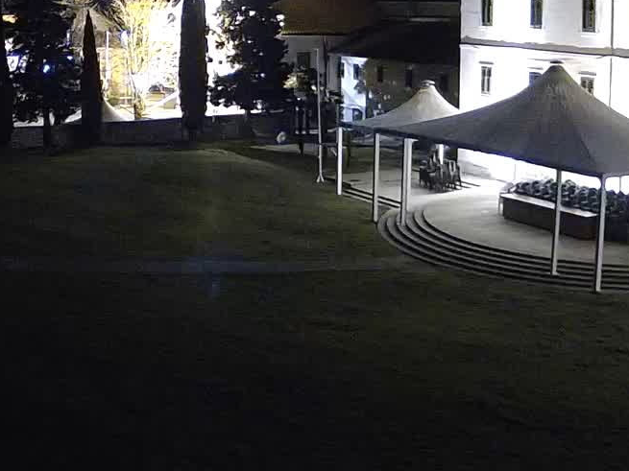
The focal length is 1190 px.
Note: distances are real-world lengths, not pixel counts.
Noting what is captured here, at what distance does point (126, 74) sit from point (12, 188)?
23.1 m

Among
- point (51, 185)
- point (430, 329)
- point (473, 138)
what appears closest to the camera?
point (430, 329)

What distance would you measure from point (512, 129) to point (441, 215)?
132 inches

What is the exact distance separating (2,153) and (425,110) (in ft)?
45.9

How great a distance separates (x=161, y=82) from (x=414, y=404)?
39819mm

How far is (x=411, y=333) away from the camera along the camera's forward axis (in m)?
19.0

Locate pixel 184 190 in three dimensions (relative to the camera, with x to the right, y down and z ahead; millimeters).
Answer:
(-3263, -1130, 29810)

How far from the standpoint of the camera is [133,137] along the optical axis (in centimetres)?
4230

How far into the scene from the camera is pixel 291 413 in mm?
15166

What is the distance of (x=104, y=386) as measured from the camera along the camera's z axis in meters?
15.7

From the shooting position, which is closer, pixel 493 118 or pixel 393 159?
pixel 493 118

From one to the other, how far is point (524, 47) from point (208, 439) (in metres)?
19.1

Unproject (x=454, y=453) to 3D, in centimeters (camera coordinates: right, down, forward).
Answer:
(159, 250, 1433)

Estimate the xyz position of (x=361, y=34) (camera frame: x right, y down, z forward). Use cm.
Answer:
(183, -797, 4711)

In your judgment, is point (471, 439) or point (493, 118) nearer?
point (471, 439)

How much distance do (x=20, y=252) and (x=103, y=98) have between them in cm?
1888

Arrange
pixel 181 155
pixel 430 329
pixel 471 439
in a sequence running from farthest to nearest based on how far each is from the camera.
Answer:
pixel 181 155 > pixel 430 329 > pixel 471 439

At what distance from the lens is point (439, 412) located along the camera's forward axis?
51.2ft

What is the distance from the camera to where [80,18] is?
178ft

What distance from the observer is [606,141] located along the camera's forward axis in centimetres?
2332

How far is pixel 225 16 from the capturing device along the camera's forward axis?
46.5m

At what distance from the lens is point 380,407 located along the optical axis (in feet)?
51.1

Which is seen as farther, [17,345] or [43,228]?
[43,228]
